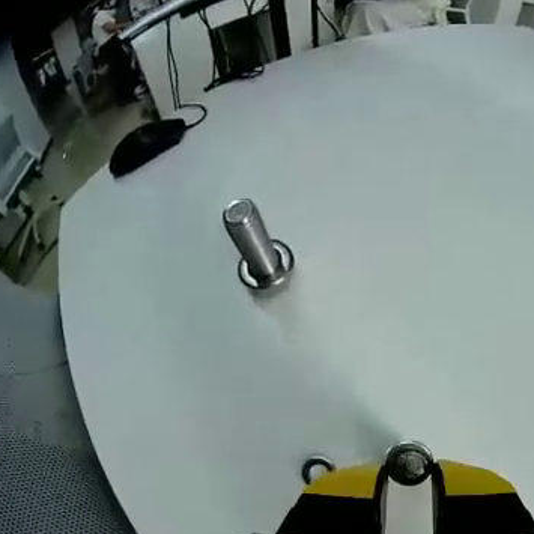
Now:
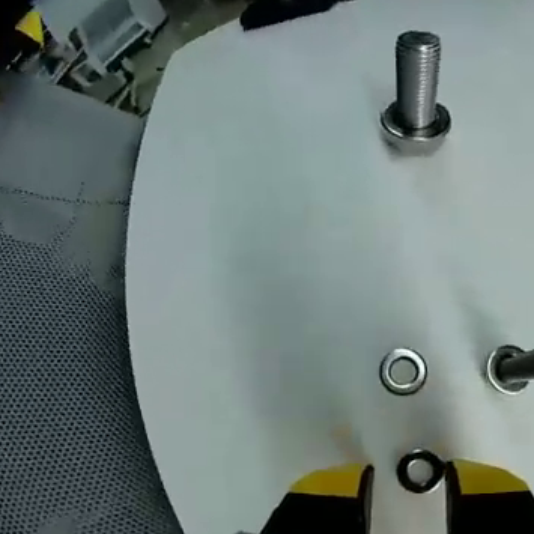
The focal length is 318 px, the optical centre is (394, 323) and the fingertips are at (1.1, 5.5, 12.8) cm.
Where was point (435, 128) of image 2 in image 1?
[282, 269]
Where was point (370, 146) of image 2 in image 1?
[239, 294]
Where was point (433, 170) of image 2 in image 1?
[292, 301]
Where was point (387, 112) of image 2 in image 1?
[241, 264]
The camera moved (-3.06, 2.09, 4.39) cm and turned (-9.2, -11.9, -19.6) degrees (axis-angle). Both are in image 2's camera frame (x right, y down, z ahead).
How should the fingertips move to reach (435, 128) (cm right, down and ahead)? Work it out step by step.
Same point in image 1: (282, 269)
Lens distortion: too large to triangulate
Depth ≈ 13.5 cm
Right of the camera ≈ 2.0 cm
Down from the camera ≈ -9.7 cm
From the fingertips = (right, down, depth) - fingertips = (2.0, -9.7, 13.5) - (1.1, 5.5, 12.8) = (0.9, -15.2, 0.7) cm
Between the fingers? no
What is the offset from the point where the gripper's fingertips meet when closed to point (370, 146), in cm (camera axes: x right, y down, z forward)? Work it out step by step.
Same point in image 1: (239, 294)
Lens distortion: too large to triangulate
Depth ≈ 15.3 cm
Right of the camera ≈ -1.3 cm
Down from the camera ≈ -9.6 cm
From the fingertips = (right, down, depth) - fingertips = (-1.3, -9.6, 15.3) - (1.1, 5.5, 12.8) = (-2.4, -15.1, 2.5) cm
Between the fingers? no
